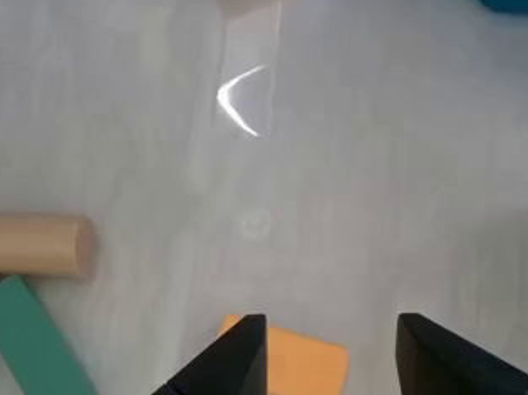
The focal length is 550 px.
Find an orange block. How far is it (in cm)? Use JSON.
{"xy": [305, 360], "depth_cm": 24.8}
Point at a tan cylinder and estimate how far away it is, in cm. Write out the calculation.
Location: (34, 245)
Edges: (17, 273), (21, 215)
Size in pixels = sqrt((21 - 17)^2 + (273 - 215)^2) = 58 px
Actual size ≈ 2.7 cm
Depth = focal length * actual size / size in pixels = 550 * 2.7 / 58 = 25.6 cm
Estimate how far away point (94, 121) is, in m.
0.302
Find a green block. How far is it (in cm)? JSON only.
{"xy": [25, 337], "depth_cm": 24.6}
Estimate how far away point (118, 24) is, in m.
0.328
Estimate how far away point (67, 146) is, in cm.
29.7
